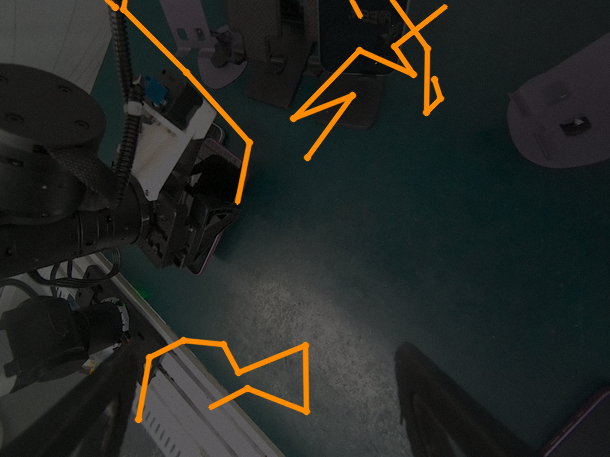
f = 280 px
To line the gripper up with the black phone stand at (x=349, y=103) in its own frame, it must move 1.7 inches up.
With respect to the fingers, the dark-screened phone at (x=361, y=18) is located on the right.
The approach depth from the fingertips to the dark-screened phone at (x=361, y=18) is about 7.9 inches.
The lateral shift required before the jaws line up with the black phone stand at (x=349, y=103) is 3.8 inches to the right.
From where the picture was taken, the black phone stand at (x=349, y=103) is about 12.1 inches away.
